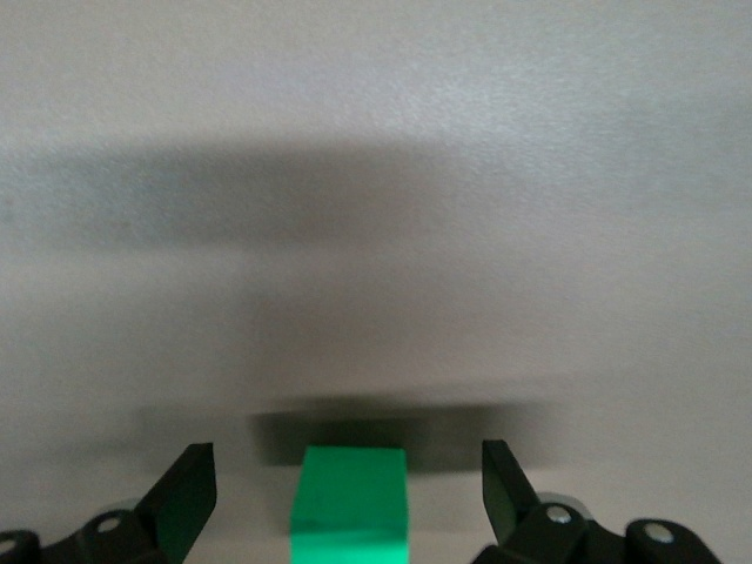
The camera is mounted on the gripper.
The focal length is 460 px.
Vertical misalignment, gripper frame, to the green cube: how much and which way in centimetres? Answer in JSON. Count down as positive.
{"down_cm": 0.2}
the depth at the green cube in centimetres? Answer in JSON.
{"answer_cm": 12.6}
